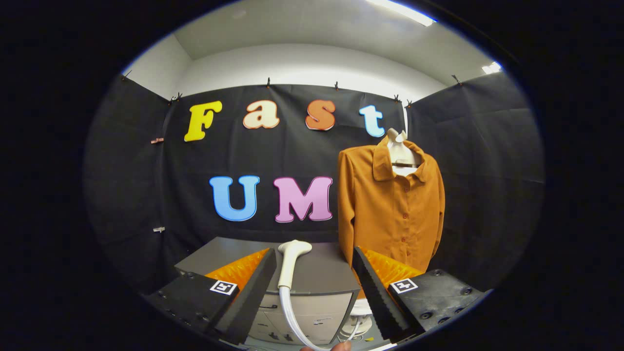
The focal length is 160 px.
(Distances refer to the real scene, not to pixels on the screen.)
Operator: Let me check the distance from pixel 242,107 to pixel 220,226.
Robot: 88.8 cm
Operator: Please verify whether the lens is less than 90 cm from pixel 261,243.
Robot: yes
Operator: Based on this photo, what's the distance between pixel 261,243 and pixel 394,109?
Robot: 149.0 cm
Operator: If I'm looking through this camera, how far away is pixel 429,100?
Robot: 85.3 cm
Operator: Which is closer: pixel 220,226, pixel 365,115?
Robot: pixel 220,226
